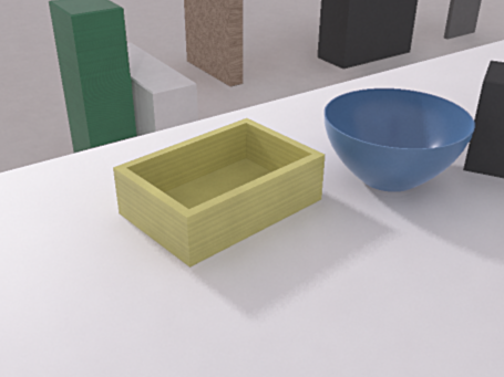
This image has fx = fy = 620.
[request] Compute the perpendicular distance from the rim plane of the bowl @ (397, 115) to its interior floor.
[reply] Approx. 4 cm.
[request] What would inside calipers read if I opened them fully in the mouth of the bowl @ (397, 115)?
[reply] Approx. 9 cm.
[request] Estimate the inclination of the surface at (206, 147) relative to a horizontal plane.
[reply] Approx. 90 degrees.
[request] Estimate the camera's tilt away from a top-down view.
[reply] Approx. 59 degrees.
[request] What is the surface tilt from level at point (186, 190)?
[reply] Approx. 1 degree.
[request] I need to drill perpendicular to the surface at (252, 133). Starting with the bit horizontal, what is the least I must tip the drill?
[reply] Approx. 1 degree.
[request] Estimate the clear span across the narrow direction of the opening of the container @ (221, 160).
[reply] Approx. 6 cm.
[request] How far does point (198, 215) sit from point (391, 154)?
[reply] Approx. 12 cm.
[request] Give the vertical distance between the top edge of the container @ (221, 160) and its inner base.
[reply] Approx. 3 cm.
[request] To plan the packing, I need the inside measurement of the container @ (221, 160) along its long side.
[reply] Approx. 9 cm.
